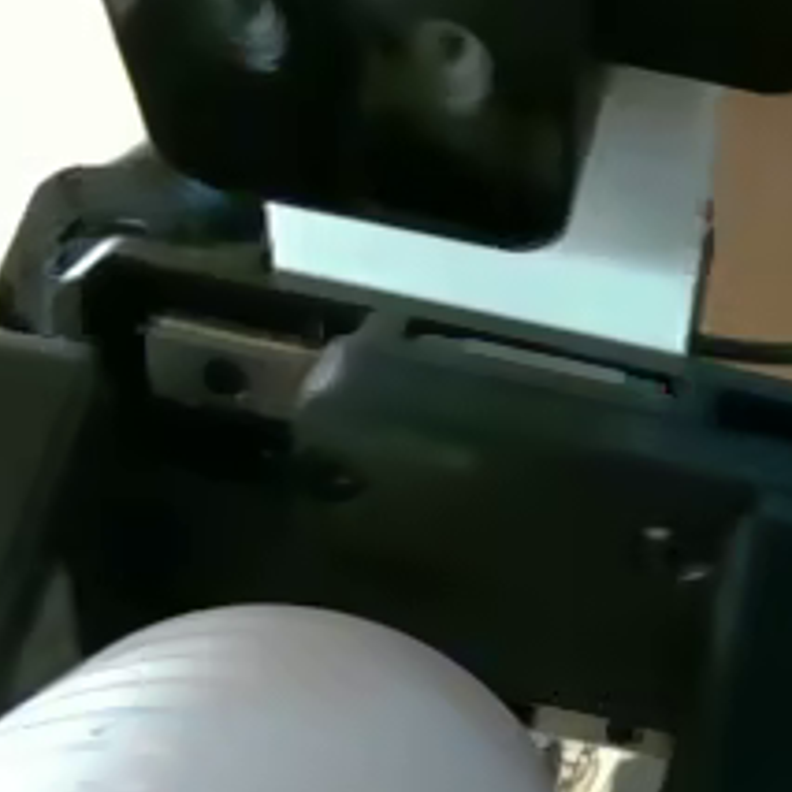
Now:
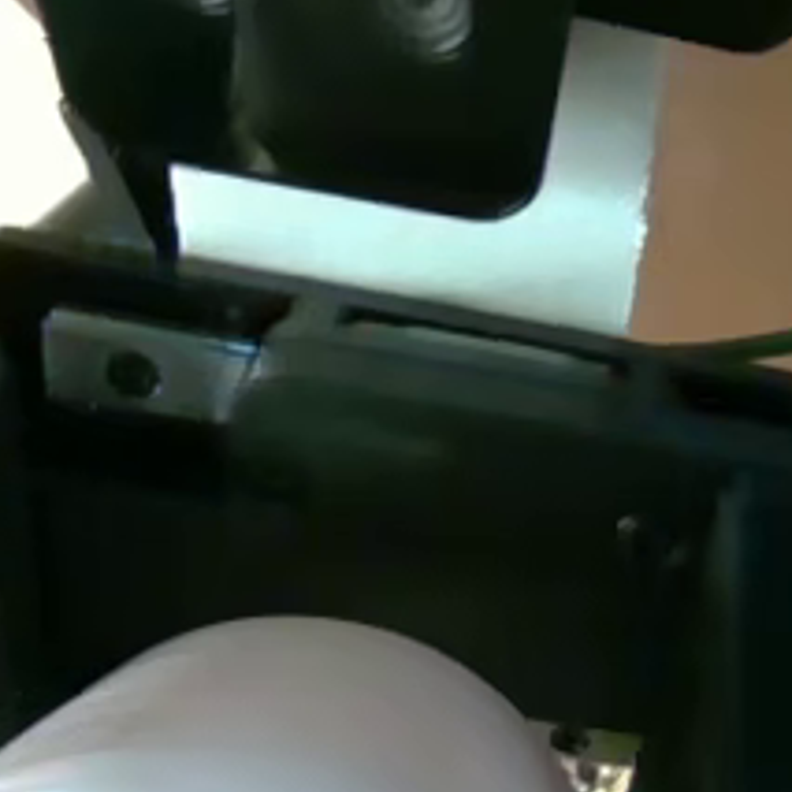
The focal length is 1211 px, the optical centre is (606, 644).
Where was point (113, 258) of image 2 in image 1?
moved
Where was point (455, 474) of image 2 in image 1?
moved
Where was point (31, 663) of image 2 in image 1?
moved
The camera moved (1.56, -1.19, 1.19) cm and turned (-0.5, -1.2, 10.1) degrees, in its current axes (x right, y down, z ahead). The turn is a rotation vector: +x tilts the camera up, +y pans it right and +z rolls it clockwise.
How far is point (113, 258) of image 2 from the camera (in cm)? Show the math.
In image 1: it moved, so can't triangulate
Depth by eye ≈ 13.7 cm
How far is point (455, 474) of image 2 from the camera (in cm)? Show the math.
In image 1: it moved, so can't triangulate
Depth by eye ≈ 12.9 cm
